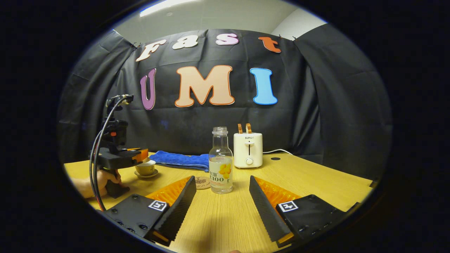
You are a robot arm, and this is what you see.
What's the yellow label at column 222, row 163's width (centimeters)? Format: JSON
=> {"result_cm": 6.0}
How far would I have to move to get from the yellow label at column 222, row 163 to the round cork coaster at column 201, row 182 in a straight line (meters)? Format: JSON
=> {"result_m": 0.148}
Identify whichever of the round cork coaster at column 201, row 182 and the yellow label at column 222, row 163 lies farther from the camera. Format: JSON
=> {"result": "round cork coaster"}
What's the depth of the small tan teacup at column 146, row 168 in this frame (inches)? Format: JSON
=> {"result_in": 11.6}
